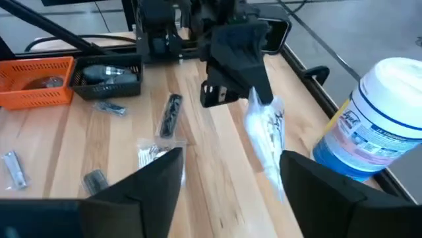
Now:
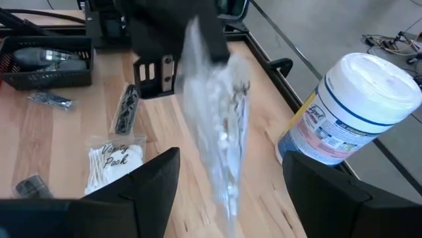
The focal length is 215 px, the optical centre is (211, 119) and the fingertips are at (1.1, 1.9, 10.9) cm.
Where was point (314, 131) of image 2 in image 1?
[349, 136]
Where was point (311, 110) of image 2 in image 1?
[345, 116]
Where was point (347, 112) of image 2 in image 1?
[383, 116]
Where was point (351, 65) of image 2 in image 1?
[388, 70]
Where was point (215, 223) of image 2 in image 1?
[250, 223]
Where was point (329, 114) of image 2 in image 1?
[364, 119]
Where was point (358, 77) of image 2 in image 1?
[395, 81]
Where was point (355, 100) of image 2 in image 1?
[392, 105]
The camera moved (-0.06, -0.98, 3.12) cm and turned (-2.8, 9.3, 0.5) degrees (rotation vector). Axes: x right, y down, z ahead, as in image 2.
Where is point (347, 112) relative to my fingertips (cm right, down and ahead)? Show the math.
Match in image 1: (383, 116)
Lens distortion: small
With the camera's turn undone = (383, 116) rotated by (2.8, -9.3, -0.5) degrees = (332, 105)
Shift in x = 332 - 347 = -15 px
Pixels from centre = 332 - 211 = 121 px
Depth = (focal length * move right - pixels from centre * move ahead) / shift = (215 * (-0.06) - 121 * 3.12) / (-15) = (-12.9 - 377.52) / (-15) = -390.42 / (-15) = 26.0 cm
Right of the camera ≈ 16.7 cm
Down from the camera ≈ -1.0 cm
From the fingertips = (right, down, depth) - fingertips = (16.7, -1.0, 26.0) - (1.1, 1.9, 10.9) = (15.6, -2.9, 15.1) cm
Between the fingers? no
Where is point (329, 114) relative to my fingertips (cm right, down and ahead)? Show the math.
Match in image 1: (364, 119)
Lens distortion: small
With the camera's turn undone = (364, 119) rotated by (2.8, -9.3, -0.5) degrees = (317, 108)
Shift in x = 317 - 329 = -12 px
Pixels from centre = 317 - 211 = 106 px
Depth = (focal length * move right - pixels from centre * move ahead) / shift = (215 * (-0.06) - 106 * 3.12) / (-12) = (-12.9 - 330.72) / (-12) = -343.62 / (-12) = 28.6 cm
Right of the camera ≈ 15.8 cm
Down from the camera ≈ -0.8 cm
From the fingertips = (right, down, depth) - fingertips = (15.8, -0.8, 28.6) - (1.1, 1.9, 10.9) = (14.7, -2.7, 17.7) cm
Between the fingers? no
